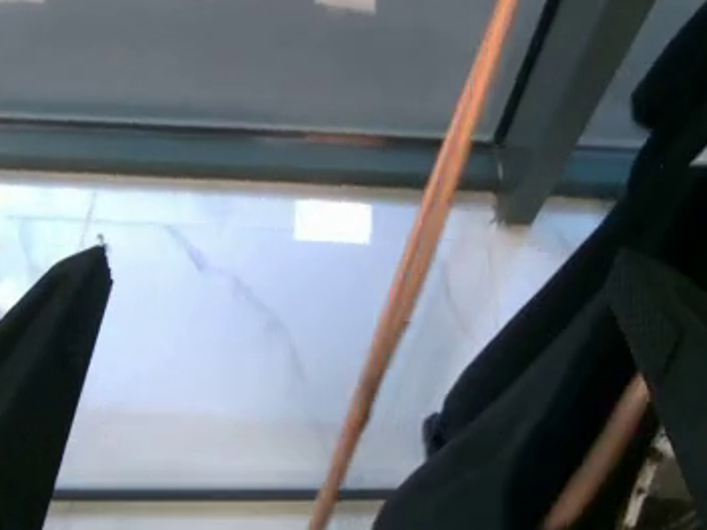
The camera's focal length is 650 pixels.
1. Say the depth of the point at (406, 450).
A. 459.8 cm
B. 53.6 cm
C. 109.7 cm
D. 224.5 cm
C
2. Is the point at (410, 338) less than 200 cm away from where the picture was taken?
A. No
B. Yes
B
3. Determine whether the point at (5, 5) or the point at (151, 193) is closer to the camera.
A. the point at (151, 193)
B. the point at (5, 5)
B
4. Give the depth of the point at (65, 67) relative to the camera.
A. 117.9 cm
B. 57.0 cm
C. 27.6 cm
A
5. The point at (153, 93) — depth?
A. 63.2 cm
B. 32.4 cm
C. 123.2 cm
C
